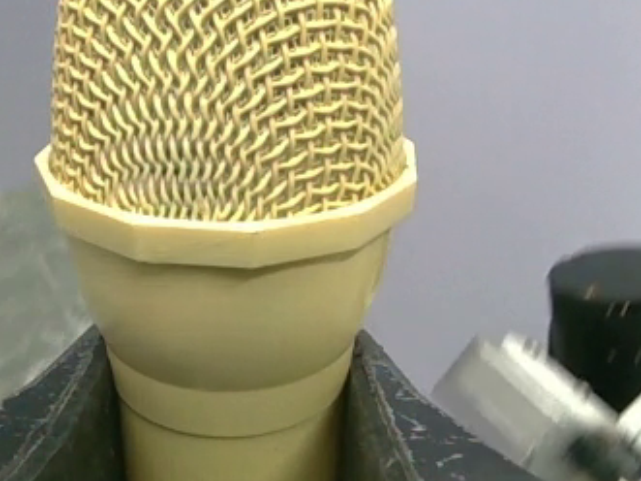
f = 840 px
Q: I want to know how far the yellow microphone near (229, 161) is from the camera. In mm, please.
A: 91 millimeters
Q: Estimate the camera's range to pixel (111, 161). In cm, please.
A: 9.3 centimeters
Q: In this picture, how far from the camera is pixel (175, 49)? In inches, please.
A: 3.5 inches
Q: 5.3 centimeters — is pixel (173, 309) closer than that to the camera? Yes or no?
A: No
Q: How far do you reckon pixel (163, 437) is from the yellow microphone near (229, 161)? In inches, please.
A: 1.8 inches
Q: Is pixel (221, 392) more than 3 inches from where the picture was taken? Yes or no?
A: Yes
